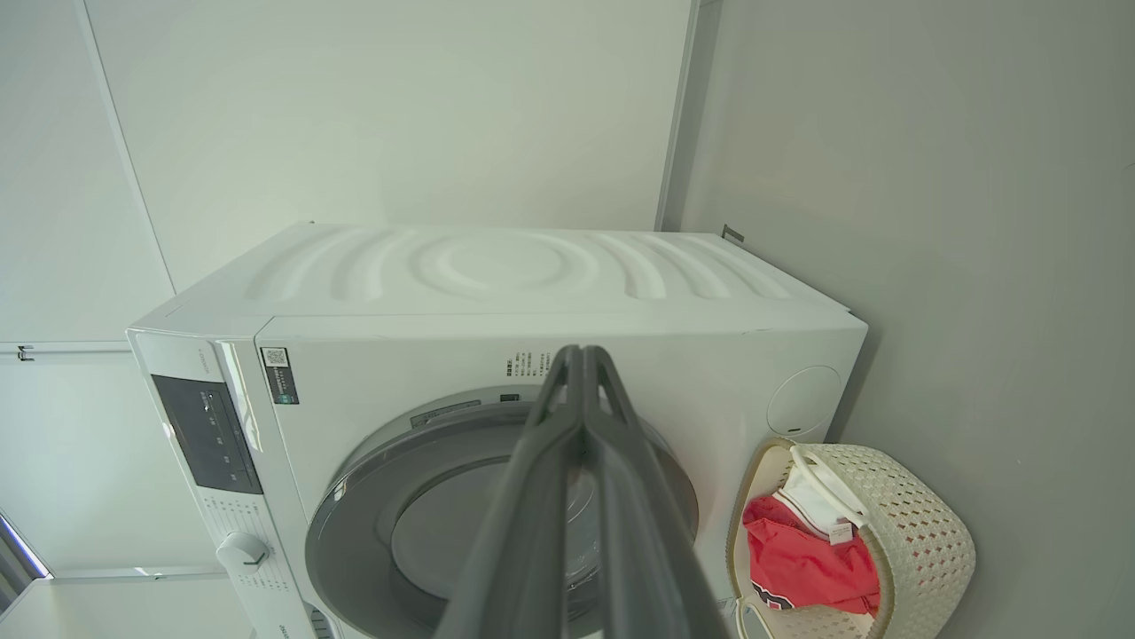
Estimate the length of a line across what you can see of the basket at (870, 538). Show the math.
Real size ≈ 25.0 cm
Endpoints: (729, 538), (971, 538)
Size in the image = 971 − 729 = 242 px
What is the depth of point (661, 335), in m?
0.451
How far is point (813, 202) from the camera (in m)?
0.647
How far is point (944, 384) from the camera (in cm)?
43.8
